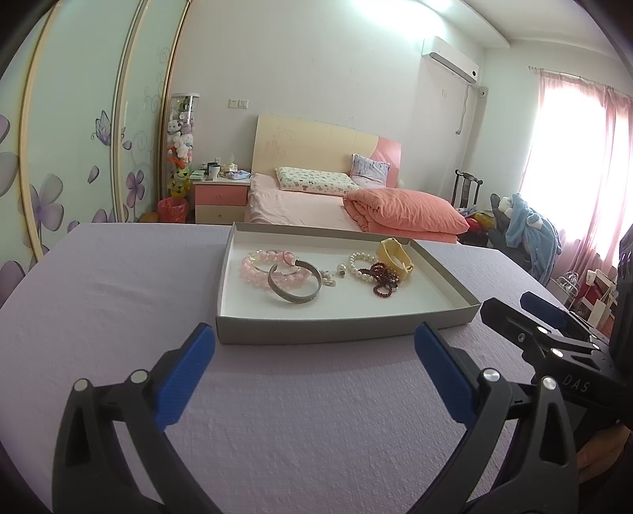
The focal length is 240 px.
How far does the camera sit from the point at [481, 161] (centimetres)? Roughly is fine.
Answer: 236 cm
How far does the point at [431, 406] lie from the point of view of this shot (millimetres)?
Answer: 174 mm
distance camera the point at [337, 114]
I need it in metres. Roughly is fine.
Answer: 2.01 m
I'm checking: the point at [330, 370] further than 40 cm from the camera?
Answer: No
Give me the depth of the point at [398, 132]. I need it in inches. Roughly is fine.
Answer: 88 in
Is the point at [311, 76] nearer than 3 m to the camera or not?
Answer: Yes
